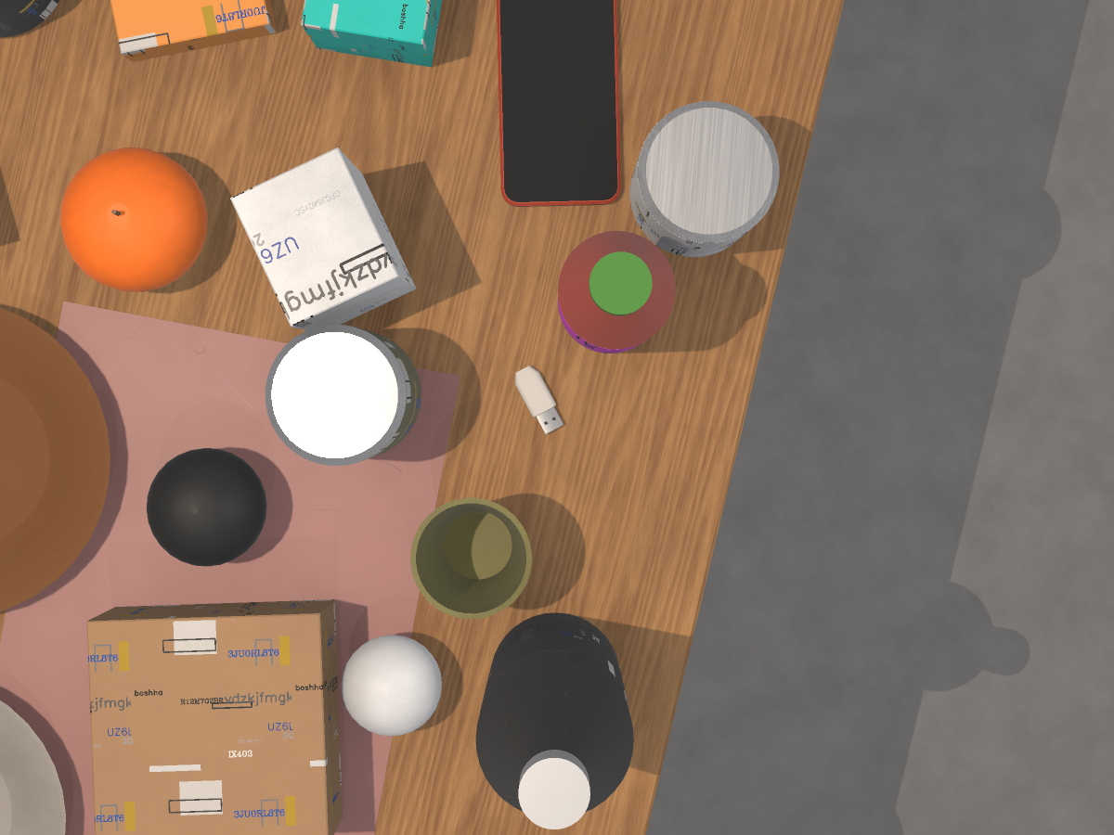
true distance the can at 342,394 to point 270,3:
25.7cm
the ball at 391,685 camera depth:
99.4cm
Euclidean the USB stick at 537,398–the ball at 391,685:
18.4cm
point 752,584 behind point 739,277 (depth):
90.4cm
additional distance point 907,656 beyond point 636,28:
90.7cm
